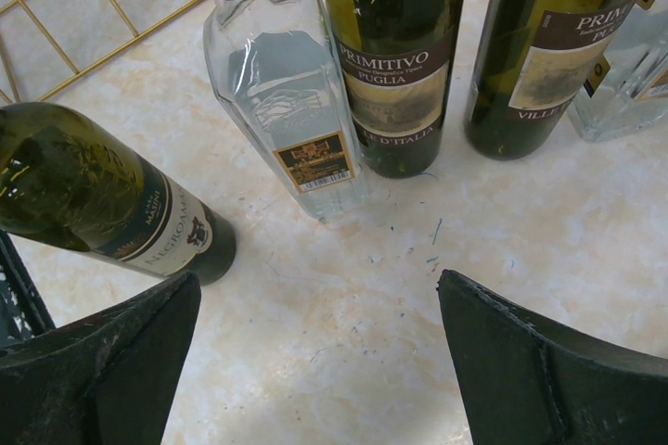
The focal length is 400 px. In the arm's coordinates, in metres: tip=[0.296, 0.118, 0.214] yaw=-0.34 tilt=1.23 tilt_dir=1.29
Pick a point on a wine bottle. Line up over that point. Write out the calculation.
Wine bottle: at (57, 183)
Spot straight below the gripper: (362, 332)
Error right in the image ≈ -0.136 m
Error up in the image ≈ 0.056 m
Image right, in the arm's axes = (cos(yaw), sin(yaw)) = (cos(-0.34), sin(-0.34)) = (0.943, -0.333)
Image up, in the arm's axes = (-sin(yaw), cos(yaw)) = (0.333, 0.943)
Move = error right * image right + error up * image up = -0.136 * (0.943, -0.333) + 0.056 * (0.333, 0.943) = (-0.110, 0.098) m
Goal = tip + move = (0.296, 0.118) + (-0.110, 0.098) = (0.186, 0.216) m
Distance to move = sqrt((-0.110)^2 + 0.098^2) = 0.147 m
Lined up before moving (within 0.02 m)? 0.147 >= 0.02, so no
